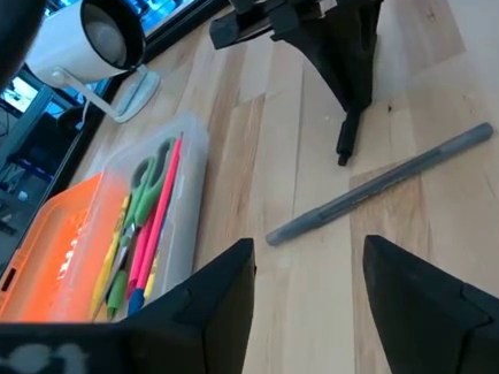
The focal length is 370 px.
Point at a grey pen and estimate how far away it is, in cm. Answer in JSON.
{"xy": [379, 184], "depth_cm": 23.0}
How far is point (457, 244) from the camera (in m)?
0.184
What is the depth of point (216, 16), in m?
0.620
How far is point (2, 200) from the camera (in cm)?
302.6
